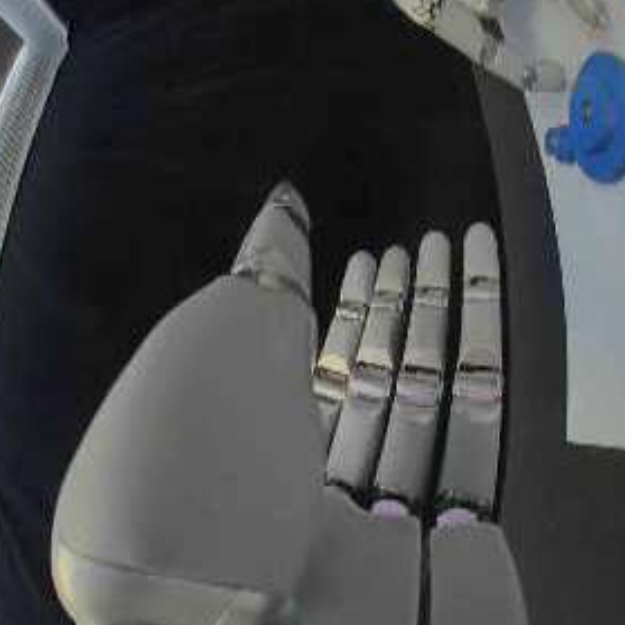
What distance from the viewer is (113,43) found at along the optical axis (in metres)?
0.83

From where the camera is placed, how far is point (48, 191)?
29.25 inches

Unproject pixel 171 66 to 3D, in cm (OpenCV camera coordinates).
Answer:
(-41.2, -61.6, 75.0)

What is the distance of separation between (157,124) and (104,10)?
2.940 ft

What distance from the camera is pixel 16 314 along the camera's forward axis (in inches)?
26.54

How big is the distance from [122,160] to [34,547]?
38.54 inches

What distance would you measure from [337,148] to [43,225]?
0.93 metres

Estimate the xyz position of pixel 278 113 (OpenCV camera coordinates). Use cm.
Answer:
(-6.8, -37.4, 65.2)

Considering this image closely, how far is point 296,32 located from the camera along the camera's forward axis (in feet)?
2.28

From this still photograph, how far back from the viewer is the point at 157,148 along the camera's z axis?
69.6 cm

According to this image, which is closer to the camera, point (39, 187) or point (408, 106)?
point (408, 106)

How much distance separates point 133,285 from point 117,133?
43.6 cm

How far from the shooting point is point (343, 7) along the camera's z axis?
67.8 cm

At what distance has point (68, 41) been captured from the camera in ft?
3.00

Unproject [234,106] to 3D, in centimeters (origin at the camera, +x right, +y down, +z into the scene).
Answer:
(-18.5, -41.8, 68.2)

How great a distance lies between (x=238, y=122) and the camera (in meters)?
0.67

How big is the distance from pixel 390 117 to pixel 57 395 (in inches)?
38.49

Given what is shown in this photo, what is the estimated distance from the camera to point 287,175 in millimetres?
616

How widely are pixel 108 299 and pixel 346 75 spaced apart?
0.72 meters
